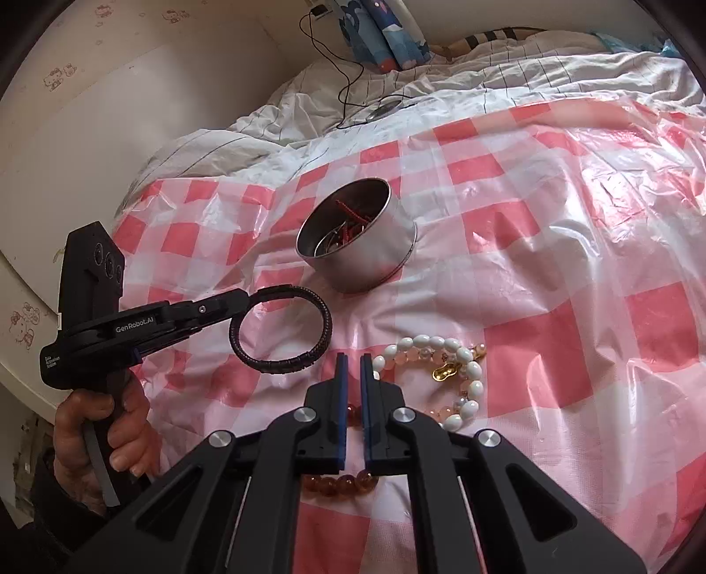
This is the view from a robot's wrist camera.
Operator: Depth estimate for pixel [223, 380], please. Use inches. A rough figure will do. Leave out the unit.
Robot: 8
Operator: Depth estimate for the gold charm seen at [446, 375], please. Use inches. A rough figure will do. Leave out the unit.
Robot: 5
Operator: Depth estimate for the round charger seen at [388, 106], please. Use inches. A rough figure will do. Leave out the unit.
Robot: 21
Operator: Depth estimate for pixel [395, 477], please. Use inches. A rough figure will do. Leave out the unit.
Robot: 4
